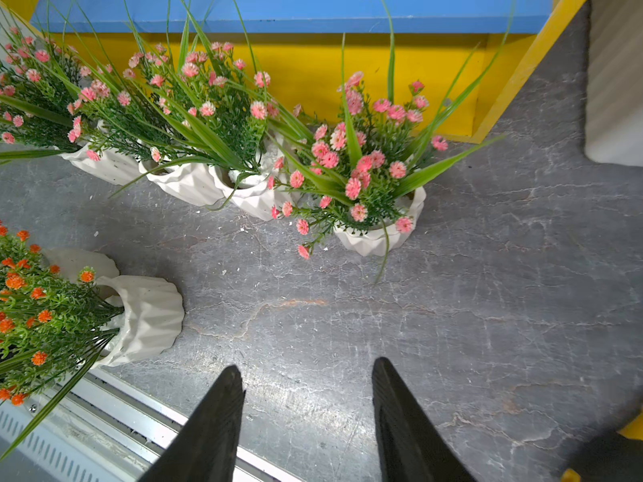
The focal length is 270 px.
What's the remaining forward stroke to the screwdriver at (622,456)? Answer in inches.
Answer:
2.0 in.
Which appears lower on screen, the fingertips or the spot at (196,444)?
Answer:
The spot at (196,444).
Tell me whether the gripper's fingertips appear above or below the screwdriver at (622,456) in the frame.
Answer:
Above.
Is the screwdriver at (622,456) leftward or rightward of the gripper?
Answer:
Right.
